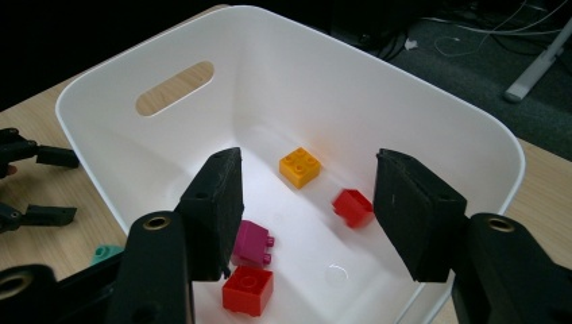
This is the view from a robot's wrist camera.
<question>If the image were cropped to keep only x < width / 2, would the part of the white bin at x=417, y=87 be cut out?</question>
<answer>Yes.</answer>
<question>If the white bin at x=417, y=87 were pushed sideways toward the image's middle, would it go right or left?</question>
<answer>Left.</answer>
